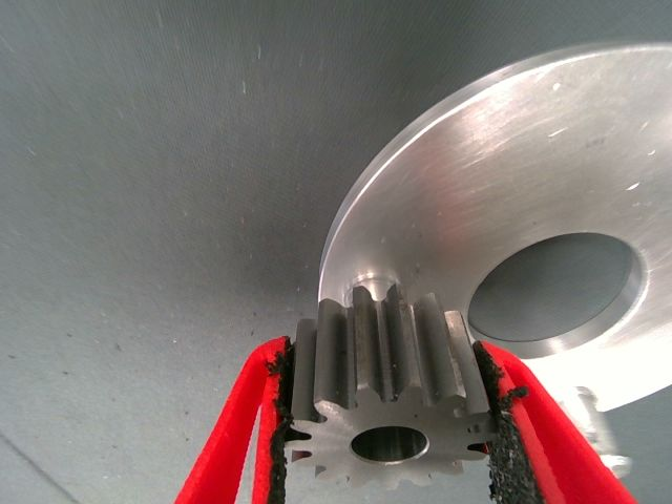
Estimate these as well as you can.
What's the distance from my viewpoint to the plate at column 504, row 189 in mm? Don't guess: give N/A if it isn't shown.
98
Estimate the camera's range to point column 63, row 54. Report lengths in mm.
82
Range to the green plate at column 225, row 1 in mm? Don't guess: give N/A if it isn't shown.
N/A
How far into the scene is point column 222, row 359, counting from the camera in mm?
140
